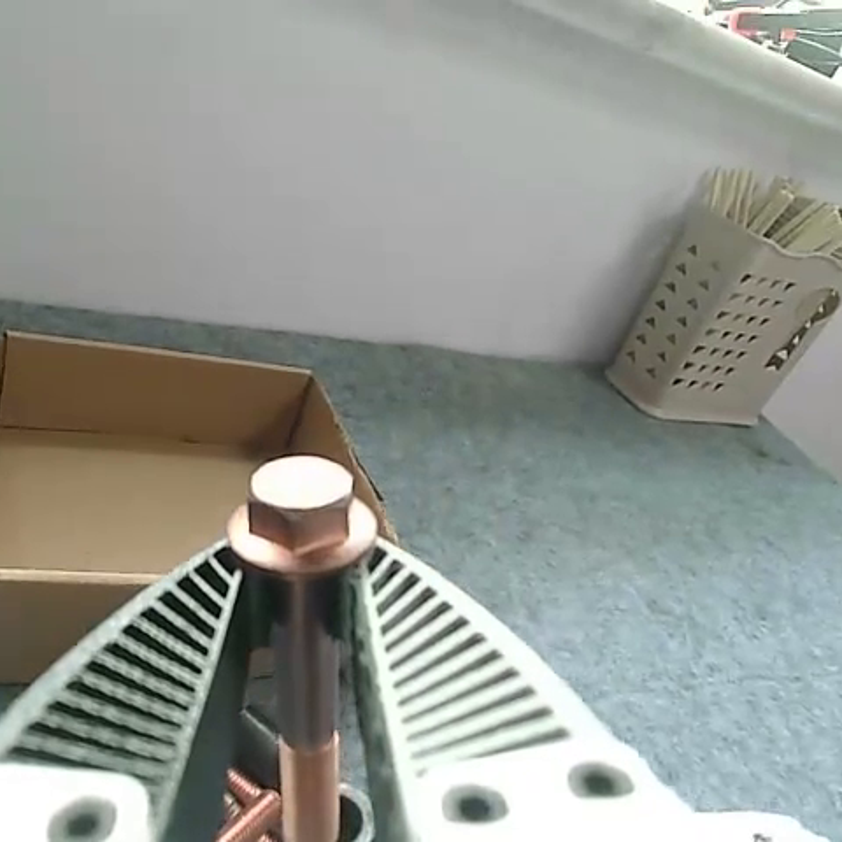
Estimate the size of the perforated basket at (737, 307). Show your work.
Actual size: about 15.7 cm
Opposite edges: (684, 420), (775, 244)
Apparent size = sqrt((775 - 684)^2 + (420 - 244)^2) = 198 px
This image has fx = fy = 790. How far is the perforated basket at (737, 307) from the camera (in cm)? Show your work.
Distance = focal length * actual size / apparent size = 790 * 15.7 / 198 = 62.6 cm
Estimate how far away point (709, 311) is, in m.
0.600
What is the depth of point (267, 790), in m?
0.248
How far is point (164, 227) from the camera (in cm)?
47.7
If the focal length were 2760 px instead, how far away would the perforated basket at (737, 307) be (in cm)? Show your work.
Distance = focal length * actual size / apparent size = 2760 * 15.7 / 198 = 218.8 cm
